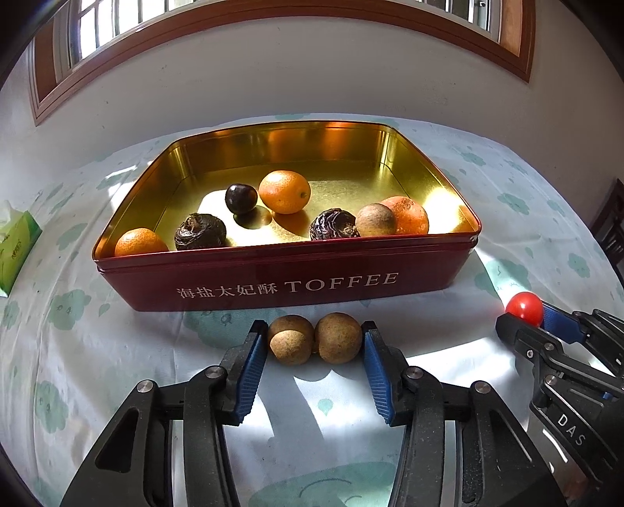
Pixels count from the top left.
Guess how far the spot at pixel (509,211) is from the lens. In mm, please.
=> 213 mm
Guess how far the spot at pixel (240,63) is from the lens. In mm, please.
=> 362 mm
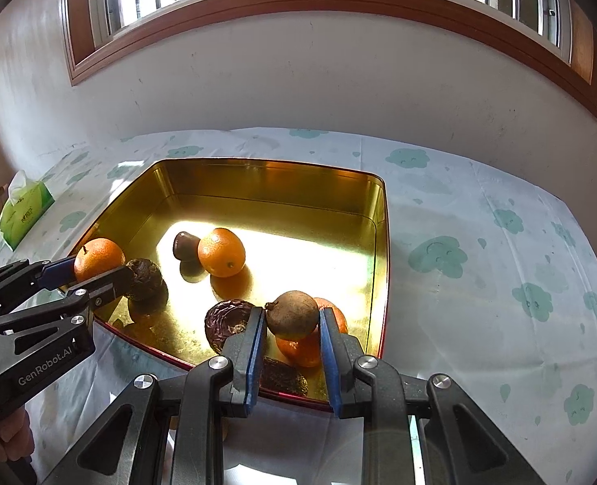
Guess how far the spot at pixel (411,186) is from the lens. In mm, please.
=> 272 mm
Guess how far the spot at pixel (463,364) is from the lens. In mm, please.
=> 132 mm
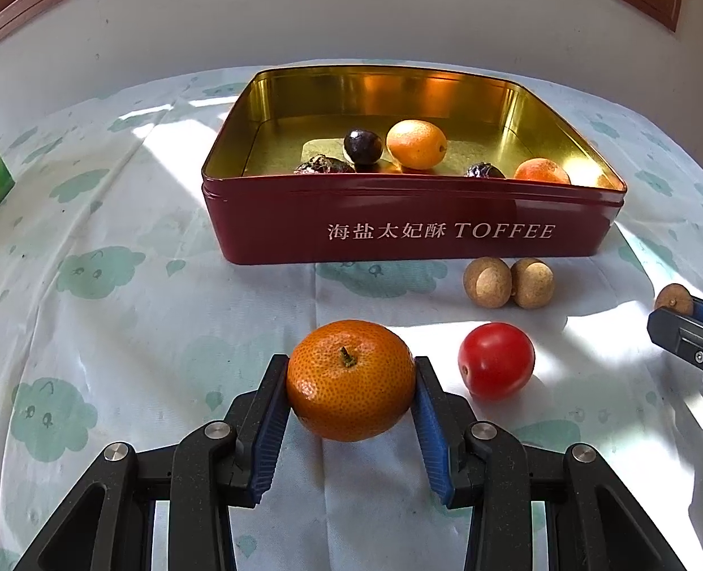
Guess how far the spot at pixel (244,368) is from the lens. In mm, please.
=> 138 mm
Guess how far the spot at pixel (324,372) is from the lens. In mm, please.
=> 98 mm
